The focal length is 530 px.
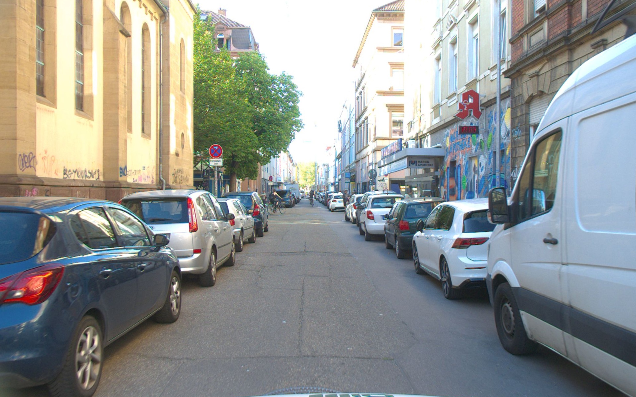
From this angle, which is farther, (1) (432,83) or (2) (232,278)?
(1) (432,83)

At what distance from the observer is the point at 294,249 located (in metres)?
14.3

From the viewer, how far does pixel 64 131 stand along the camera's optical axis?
563 inches

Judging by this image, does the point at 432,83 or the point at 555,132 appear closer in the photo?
the point at 555,132

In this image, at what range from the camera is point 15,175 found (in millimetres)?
11033

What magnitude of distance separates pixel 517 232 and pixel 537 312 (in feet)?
2.44

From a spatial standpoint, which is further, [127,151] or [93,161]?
[127,151]

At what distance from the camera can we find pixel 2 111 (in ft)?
36.3

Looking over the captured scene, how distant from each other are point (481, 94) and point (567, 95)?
14158 millimetres

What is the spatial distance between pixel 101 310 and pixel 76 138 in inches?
483

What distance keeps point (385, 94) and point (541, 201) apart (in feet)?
136

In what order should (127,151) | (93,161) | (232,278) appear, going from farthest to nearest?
(127,151)
(93,161)
(232,278)

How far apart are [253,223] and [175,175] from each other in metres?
9.30

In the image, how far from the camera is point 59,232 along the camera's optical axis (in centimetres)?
388

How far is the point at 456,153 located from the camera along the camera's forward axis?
21.5 m

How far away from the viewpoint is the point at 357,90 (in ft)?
207

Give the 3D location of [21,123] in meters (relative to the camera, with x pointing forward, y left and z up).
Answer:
(11.19, 6.31, 1.42)

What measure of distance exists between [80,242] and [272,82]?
1504 inches

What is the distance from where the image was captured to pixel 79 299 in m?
3.70

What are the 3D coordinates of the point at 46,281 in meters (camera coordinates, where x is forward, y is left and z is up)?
(3.59, 1.86, -0.55)

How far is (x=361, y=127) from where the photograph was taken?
58760 mm

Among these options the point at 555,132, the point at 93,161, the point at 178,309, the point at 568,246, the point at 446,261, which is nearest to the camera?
the point at 568,246

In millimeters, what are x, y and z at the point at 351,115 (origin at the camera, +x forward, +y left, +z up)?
(72020, -3794, 10236)
